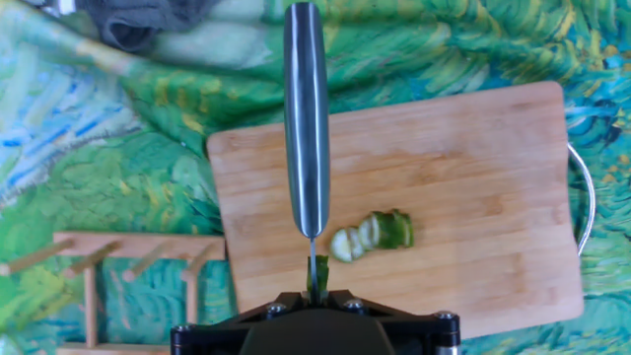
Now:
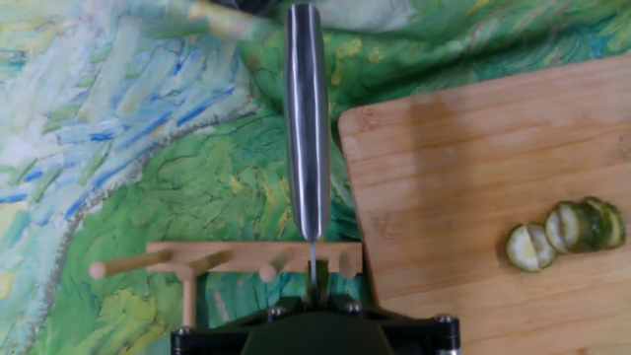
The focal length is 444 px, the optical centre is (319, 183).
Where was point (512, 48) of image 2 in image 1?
[348, 89]
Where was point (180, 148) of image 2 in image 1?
[79, 156]
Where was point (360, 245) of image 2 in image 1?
[223, 239]
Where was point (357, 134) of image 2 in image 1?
[222, 153]
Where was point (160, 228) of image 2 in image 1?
[65, 219]
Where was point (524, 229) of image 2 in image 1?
[343, 231]
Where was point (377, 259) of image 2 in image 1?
[235, 251]
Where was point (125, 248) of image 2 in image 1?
[37, 234]
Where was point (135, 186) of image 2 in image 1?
[43, 186]
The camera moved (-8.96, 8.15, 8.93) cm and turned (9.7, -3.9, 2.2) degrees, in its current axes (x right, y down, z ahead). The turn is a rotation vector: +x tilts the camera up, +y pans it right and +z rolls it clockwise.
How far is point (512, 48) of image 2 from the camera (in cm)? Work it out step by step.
Same point in image 1: (348, 89)
Lens distortion: small
With the camera's turn undone = (348, 89) rotated by (-9.7, 3.9, -2.2) degrees = (375, 164)
Parallax in x = 375 - 512 = -137 px
Pixels from centre = 375 - 319 = 56 px
Depth = (focal length * move right - pixels from centre * move ahead) / parallax = (444 * (-8.96) - 56 * 8.93) / (-137) = (-3978.24 - 500.08) / (-137) = -4478.32 / (-137) = 32.7 cm
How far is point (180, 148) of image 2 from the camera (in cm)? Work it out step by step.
Same point in image 1: (79, 156)
Lens distortion: small
With the camera's turn undone = (79, 156) rotated by (-9.7, 3.9, -2.2) degrees = (116, 239)
Parallax in y = 239 - 148 = 91 px
Pixels from centre = 239 - 183 = 56 px
Depth = (focal length * move down - pixels from centre * move ahead) / parallax = (444 * 8.15 - 56 * 8.93) / 91 = (3618.6 - 500.08) / 91 = 3118.52 / 91 = 34.3 cm
